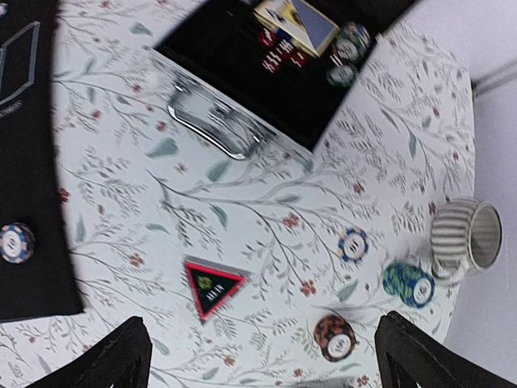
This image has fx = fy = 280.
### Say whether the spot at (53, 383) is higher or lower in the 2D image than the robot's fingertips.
lower

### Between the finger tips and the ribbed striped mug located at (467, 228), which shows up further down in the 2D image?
the finger tips

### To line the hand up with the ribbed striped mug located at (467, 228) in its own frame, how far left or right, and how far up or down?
9.3 inches to the right / 2.2 inches down

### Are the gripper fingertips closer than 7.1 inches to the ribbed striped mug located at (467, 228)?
no

